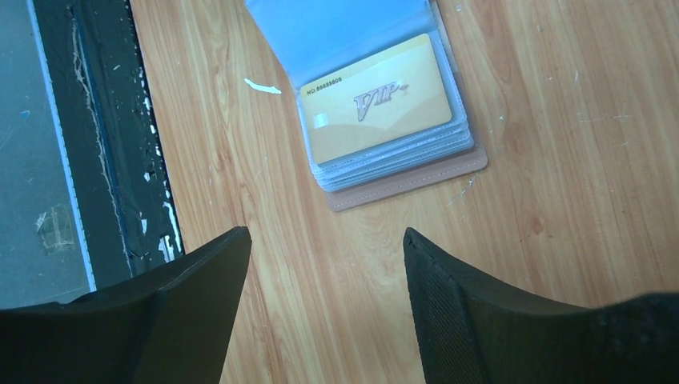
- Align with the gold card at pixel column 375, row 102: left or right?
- right
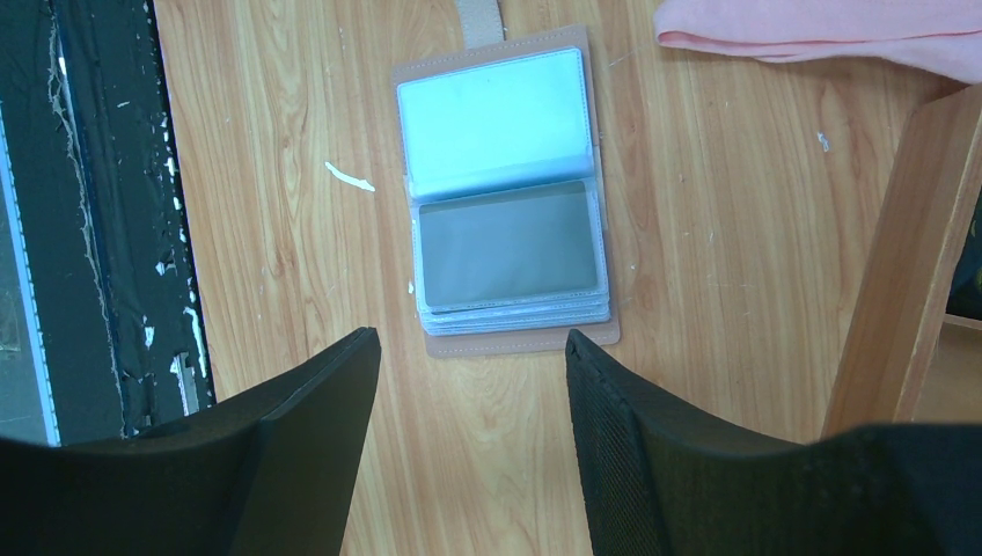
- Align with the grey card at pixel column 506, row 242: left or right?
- right
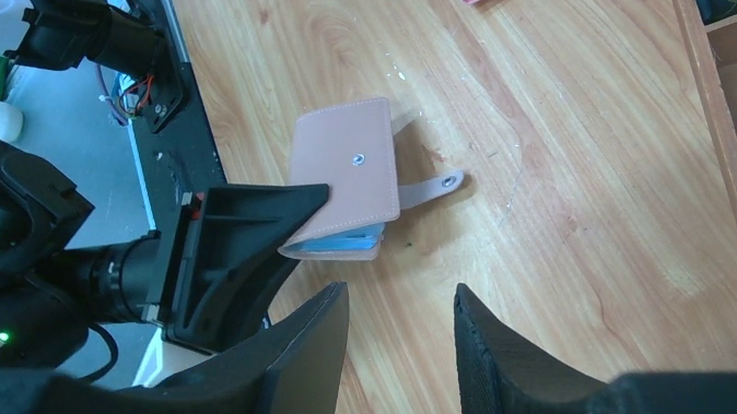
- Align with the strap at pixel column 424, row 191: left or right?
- right
